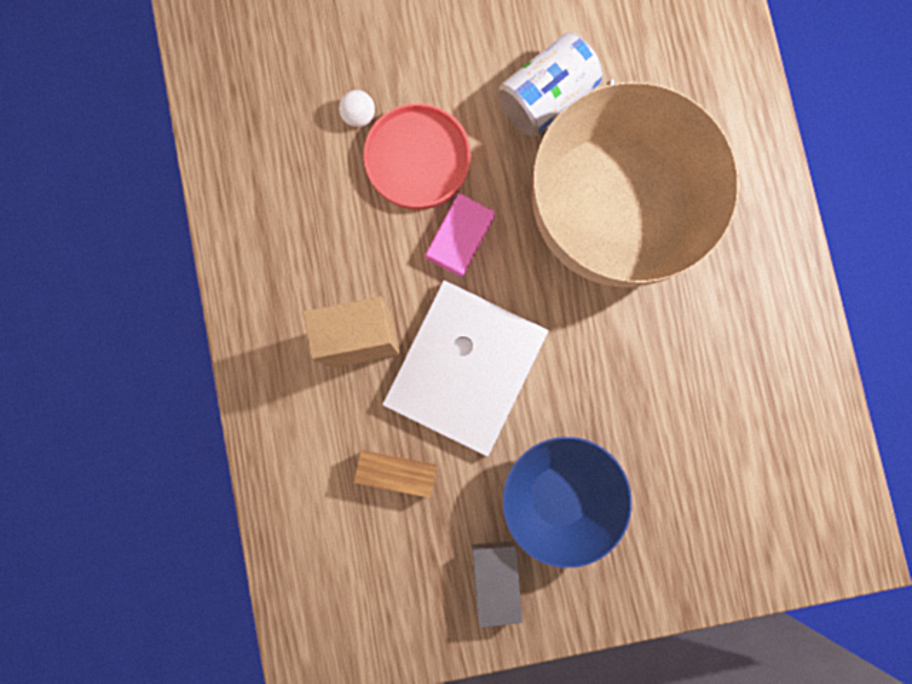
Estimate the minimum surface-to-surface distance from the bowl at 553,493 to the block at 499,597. around 1.3 centimetres
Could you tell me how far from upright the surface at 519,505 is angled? around 38°
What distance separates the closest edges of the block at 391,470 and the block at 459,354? around 3.6 centimetres
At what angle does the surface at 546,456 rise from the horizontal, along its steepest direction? around 52°
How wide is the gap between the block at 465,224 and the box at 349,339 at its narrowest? around 8.1 centimetres
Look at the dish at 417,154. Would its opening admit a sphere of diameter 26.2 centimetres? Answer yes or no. no
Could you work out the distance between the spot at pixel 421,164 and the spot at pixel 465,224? around 10.0 centimetres
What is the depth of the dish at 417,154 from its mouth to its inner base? around 1.6 centimetres
